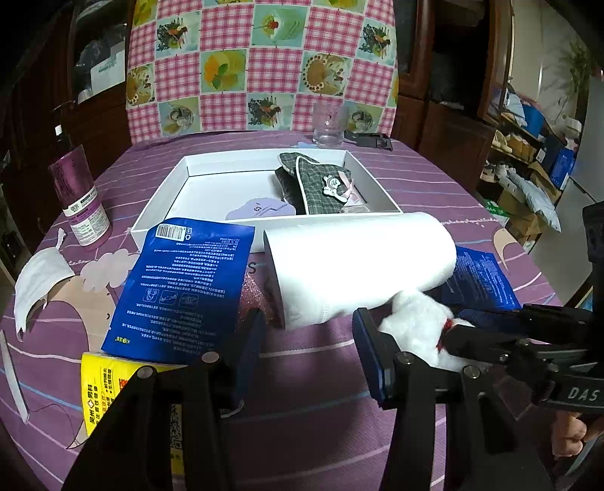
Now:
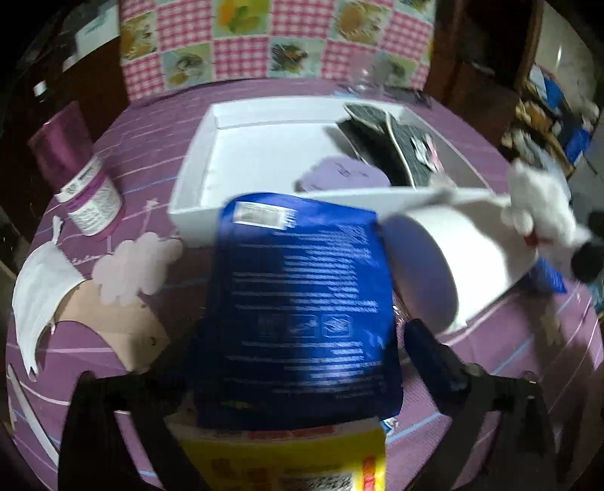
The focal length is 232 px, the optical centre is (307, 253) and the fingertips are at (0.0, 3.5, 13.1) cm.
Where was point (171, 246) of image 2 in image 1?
[134, 258]
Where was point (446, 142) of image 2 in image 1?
[373, 178]
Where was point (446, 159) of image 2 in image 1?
[368, 192]
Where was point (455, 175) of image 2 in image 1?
[372, 205]
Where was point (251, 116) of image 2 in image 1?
[215, 166]
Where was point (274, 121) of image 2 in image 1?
[233, 171]
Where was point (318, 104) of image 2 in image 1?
[271, 155]
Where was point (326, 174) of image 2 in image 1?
[243, 210]
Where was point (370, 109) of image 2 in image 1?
[294, 155]
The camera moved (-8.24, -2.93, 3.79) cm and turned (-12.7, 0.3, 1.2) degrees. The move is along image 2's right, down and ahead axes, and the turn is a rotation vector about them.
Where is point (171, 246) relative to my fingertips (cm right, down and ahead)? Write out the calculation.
Match in image 1: (134, 258)
Lens distortion: too large to triangulate
Estimated depth ≈ 15.8 cm
Right of the camera ≈ -10.5 cm
Down from the camera ≈ -0.6 cm
Offset = (right, down, depth) - fingertips = (-10.5, -0.6, 15.8) - (0.0, 3.5, 13.1) = (-10.5, -4.1, 2.7) cm
Between the fingers? no
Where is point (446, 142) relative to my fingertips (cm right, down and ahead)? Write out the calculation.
Match in image 1: (373, 178)
Lens distortion: too large to triangulate
Estimated depth ≈ 20.9 cm
Right of the camera ≈ 16.0 cm
Down from the camera ≈ -12.7 cm
Offset = (right, down, depth) - fingertips = (16.0, -12.7, 20.9) - (0.0, 3.5, 13.1) = (16.0, -16.2, 7.8) cm
Between the fingers? no
